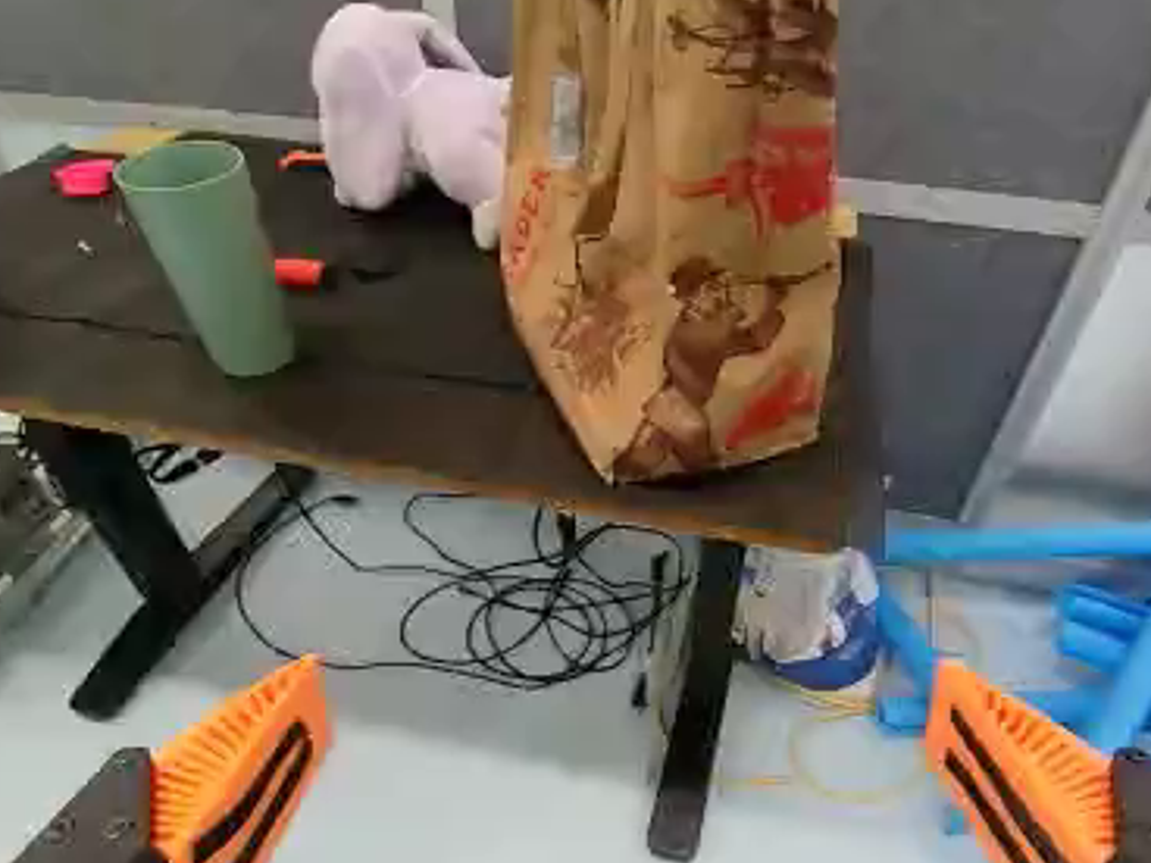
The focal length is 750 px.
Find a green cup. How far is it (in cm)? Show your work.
Location: (186, 192)
Edge pixels: (171, 280), (263, 234)
Size in the image = √((263 − 171)² + (280 − 234)²) = 103 px
True size ≈ 7.7 cm
Depth = focal length × true size ÷ size in the image = 750 × 7.7 ÷ 103 = 56.1 cm
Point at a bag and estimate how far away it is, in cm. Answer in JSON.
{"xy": [674, 270], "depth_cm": 43.2}
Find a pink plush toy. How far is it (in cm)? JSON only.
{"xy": [408, 104], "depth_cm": 79.3}
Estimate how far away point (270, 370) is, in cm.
64.4
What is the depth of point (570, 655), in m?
1.22
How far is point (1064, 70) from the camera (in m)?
0.83
